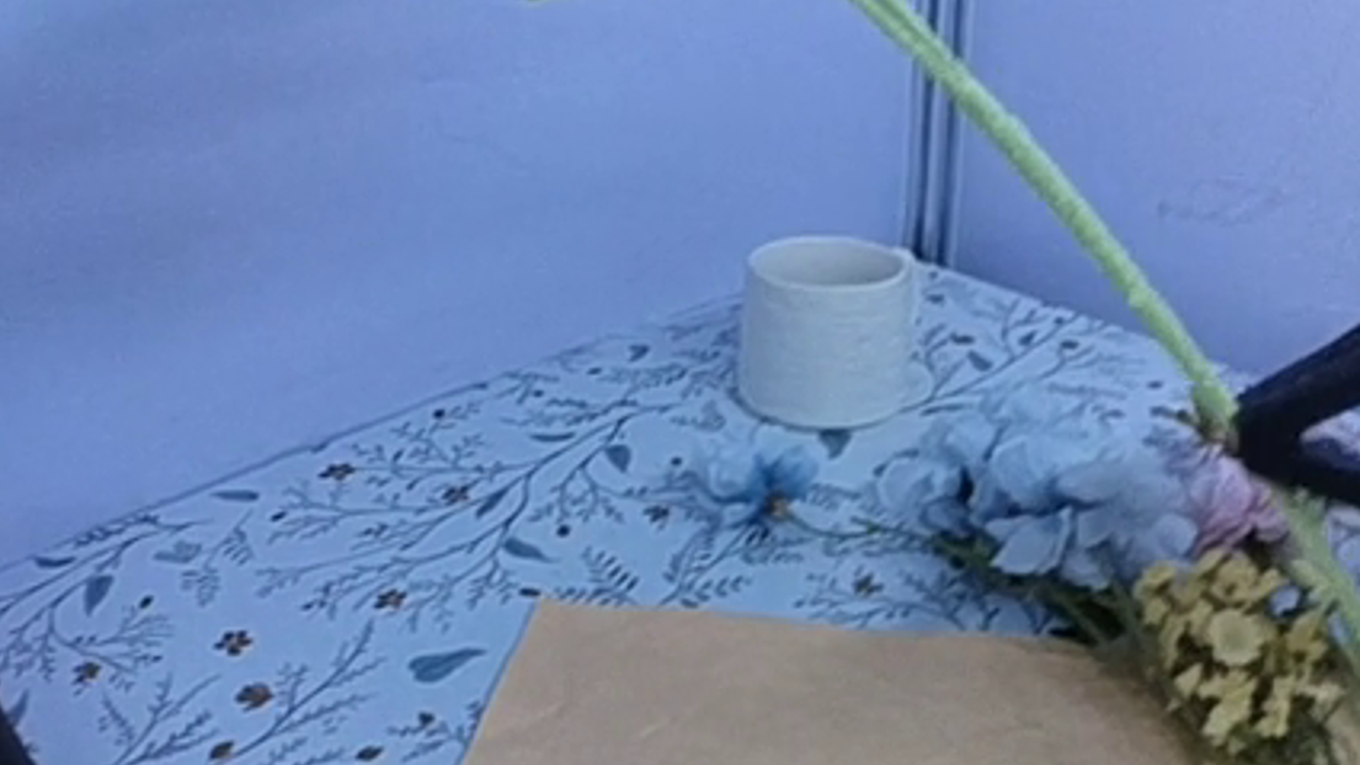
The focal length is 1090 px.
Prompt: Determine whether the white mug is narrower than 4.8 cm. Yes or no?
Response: no

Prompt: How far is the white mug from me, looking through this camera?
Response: 58.0 cm

